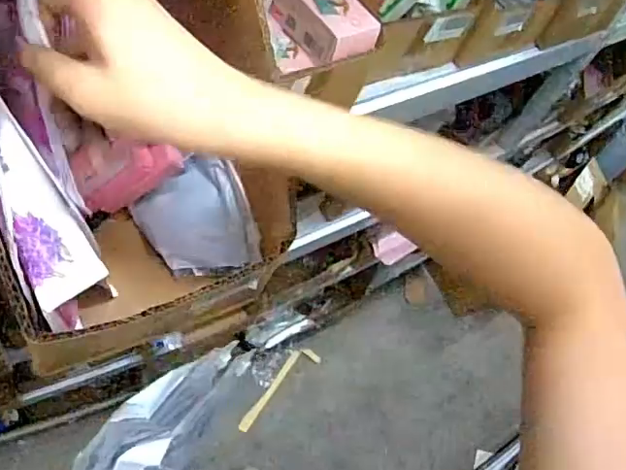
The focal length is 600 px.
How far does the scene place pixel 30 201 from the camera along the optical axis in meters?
0.240

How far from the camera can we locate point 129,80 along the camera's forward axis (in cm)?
22.7

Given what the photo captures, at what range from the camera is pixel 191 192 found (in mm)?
378

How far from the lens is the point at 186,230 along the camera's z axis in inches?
14.53

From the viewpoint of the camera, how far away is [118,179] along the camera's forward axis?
1.147 feet

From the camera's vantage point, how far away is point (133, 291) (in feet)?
1.195

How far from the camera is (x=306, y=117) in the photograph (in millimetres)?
251

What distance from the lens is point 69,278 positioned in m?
0.241

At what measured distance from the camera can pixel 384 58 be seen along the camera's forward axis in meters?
0.489
